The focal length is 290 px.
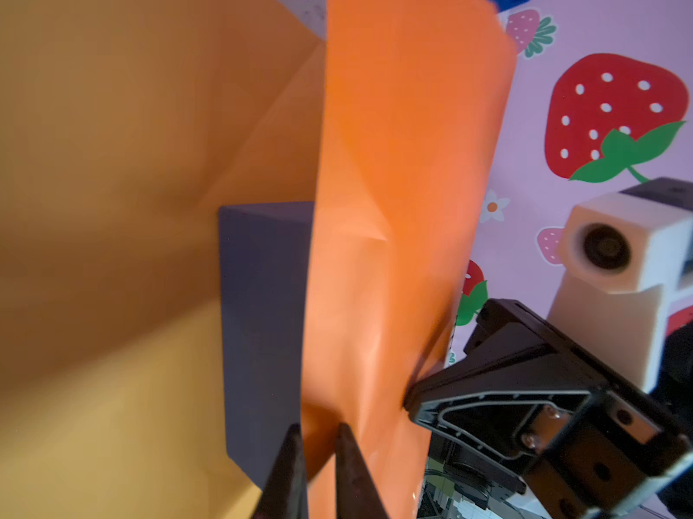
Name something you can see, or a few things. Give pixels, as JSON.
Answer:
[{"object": "gift box", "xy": [262, 315]}]

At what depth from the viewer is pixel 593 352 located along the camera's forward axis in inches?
6.53

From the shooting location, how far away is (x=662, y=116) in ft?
1.64

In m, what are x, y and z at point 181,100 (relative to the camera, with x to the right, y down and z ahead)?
(-0.057, -0.051, 0.097)

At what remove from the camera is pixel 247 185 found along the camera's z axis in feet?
0.42

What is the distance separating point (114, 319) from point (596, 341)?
0.22 meters

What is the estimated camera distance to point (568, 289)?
0.17 m

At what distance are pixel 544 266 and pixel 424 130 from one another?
2.118 ft

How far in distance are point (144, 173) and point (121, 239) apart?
2.2 centimetres

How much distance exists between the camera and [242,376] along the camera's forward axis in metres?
0.12

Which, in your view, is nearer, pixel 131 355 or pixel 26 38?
pixel 26 38

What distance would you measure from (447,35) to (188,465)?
0.590ft

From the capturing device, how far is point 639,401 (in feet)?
0.47

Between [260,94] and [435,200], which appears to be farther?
[260,94]

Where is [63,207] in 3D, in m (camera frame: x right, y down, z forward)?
(-0.079, -0.014, 0.074)

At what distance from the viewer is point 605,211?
133mm

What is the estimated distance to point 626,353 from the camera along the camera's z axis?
0.15m

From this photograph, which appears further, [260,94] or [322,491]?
[260,94]
